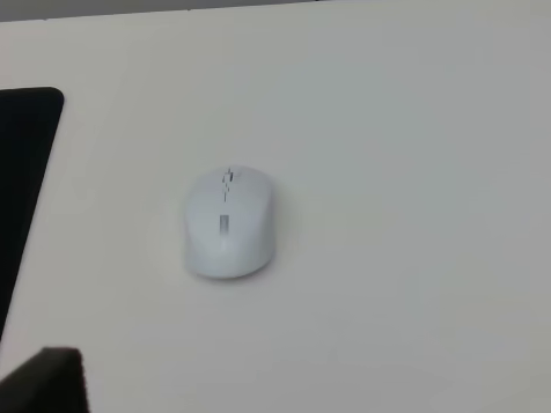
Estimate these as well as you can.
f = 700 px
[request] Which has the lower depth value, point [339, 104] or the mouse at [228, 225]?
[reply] the mouse at [228, 225]
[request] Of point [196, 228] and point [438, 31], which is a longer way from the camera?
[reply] point [438, 31]
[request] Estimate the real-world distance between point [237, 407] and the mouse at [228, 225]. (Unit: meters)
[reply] 0.119m
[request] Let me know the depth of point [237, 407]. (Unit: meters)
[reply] 0.406m
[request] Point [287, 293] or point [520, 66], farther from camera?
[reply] point [520, 66]
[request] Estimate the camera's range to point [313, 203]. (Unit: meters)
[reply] 0.504m
